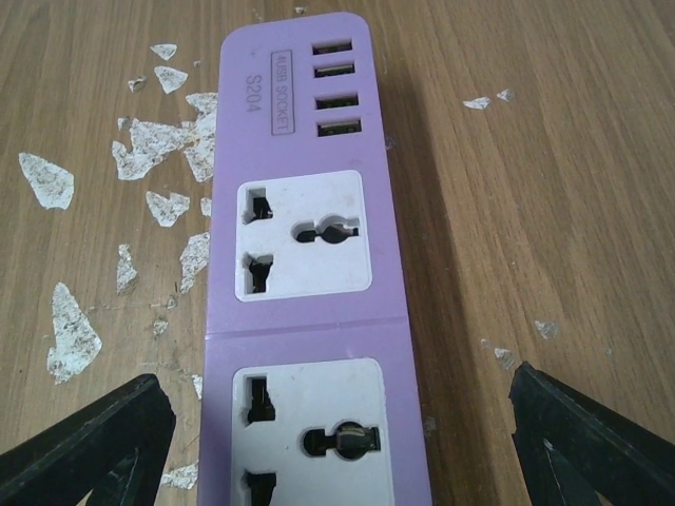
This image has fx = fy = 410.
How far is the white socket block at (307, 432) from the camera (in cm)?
9.0
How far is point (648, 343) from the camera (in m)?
0.116
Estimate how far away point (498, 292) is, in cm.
12.6
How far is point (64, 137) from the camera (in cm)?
16.7
